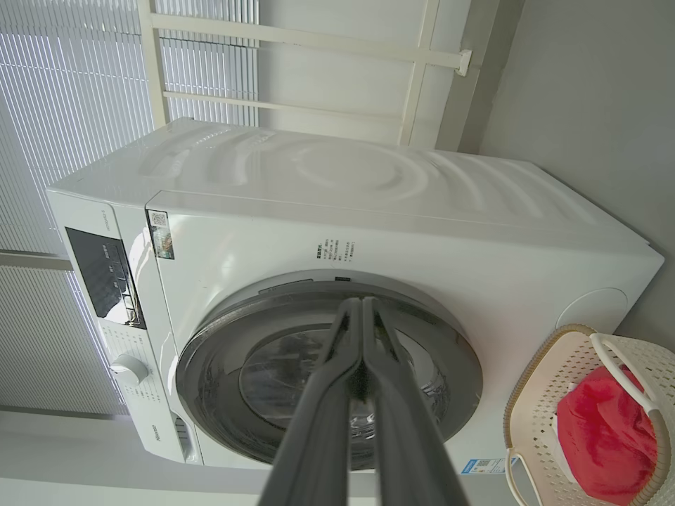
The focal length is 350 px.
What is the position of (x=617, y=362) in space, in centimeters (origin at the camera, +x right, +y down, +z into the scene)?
(38.2, 14.8, 43.5)

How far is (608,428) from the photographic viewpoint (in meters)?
0.407

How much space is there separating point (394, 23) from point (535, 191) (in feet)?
3.058

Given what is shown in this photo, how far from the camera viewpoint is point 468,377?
473mm

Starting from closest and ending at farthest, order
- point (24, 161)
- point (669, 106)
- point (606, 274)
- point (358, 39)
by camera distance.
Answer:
point (606, 274) → point (669, 106) → point (358, 39) → point (24, 161)

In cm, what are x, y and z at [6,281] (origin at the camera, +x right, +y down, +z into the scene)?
(-154.7, 13.2, 160.4)

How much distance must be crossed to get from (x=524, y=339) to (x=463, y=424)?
0.570 feet

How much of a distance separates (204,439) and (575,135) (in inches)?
40.66

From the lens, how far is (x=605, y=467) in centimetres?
40.2

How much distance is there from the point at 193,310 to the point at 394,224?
314 millimetres

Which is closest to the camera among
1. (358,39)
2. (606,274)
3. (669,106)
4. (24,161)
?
(606,274)

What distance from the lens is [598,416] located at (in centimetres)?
42.5

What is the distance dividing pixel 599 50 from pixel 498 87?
505 millimetres

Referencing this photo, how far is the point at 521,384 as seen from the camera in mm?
528

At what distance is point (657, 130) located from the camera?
0.560 meters

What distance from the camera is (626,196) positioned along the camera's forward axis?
605 mm

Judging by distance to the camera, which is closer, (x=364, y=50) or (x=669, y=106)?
(x=669, y=106)

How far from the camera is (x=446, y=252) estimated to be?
447 mm

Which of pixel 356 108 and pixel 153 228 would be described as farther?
pixel 356 108

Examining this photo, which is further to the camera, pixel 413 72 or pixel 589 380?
pixel 413 72

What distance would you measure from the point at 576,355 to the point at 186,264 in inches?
22.76

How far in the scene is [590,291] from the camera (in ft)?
1.490

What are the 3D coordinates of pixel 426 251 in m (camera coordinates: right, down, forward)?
(0.116, -0.001, 0.447)
